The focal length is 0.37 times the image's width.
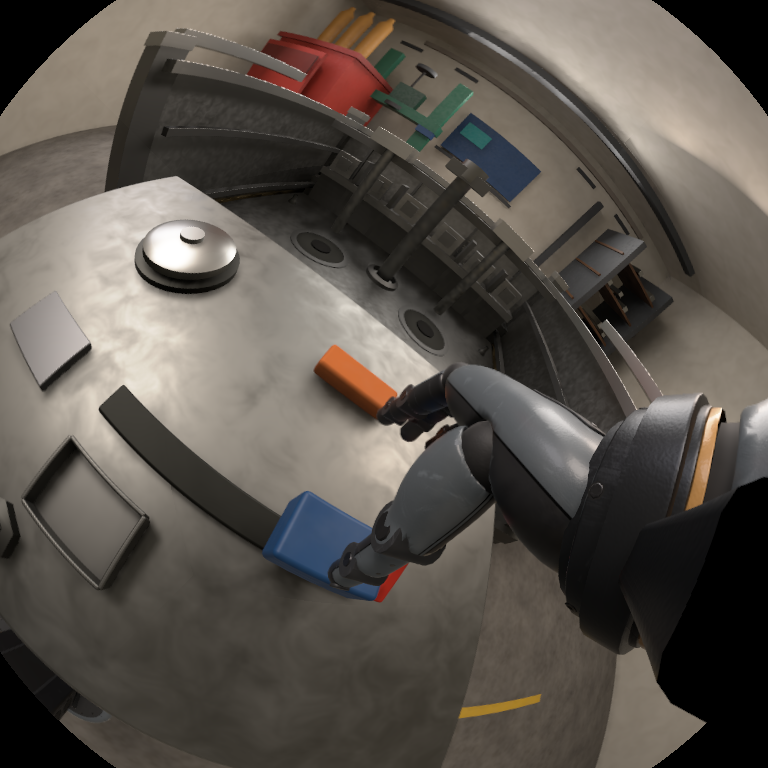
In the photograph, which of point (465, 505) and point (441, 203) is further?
point (441, 203)

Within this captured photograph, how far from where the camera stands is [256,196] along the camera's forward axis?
202.7cm

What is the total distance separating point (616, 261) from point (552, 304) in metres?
2.786

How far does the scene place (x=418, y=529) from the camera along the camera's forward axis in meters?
0.086

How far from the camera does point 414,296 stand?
2574mm

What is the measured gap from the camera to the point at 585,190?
411.9cm

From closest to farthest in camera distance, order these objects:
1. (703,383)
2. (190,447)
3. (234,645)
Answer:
1. (234,645)
2. (190,447)
3. (703,383)

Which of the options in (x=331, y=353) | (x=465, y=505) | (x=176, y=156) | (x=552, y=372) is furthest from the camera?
(x=552, y=372)

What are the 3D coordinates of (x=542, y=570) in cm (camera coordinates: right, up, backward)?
(125.2, -147.3, -164.1)

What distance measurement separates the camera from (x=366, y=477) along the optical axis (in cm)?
33.2

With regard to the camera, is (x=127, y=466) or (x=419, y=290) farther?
(x=419, y=290)

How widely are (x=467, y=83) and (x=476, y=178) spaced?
549.2 centimetres

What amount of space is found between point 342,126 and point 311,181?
0.940 metres

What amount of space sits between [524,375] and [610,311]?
4730 mm

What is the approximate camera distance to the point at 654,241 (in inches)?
154.35

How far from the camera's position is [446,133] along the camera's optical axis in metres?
4.363

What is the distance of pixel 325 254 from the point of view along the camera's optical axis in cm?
204.9

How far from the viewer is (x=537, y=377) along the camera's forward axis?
210.5 cm

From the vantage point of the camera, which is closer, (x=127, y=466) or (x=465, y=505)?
(x=465, y=505)

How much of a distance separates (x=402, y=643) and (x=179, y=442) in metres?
0.317

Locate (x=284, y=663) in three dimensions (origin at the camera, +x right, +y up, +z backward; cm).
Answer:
(-9.0, -25.2, -15.3)

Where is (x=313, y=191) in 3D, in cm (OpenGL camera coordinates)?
(-76.4, 208.5, -250.1)

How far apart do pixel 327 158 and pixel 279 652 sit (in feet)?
12.237
